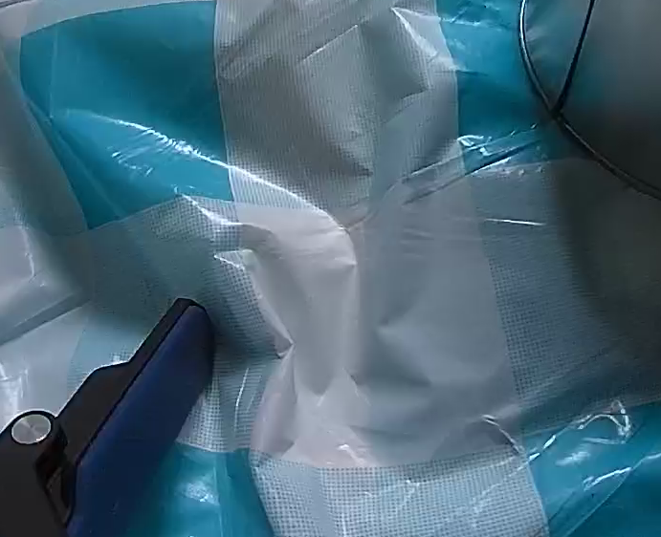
Distance (the checked sheet located at (164, 94), pixel (260, 96)) = 1 inch
pixel (303, 203) camera depth = 5 inches
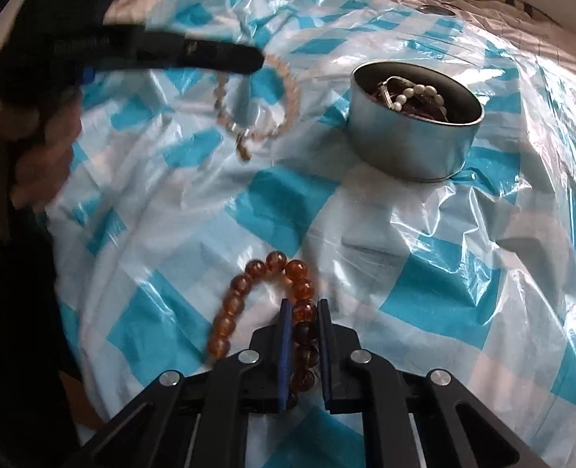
Distance (pixel (168, 162), pixel (468, 255)) = 8 inches
the checked plastic sheet located at (449, 279) camera depth = 4 inches
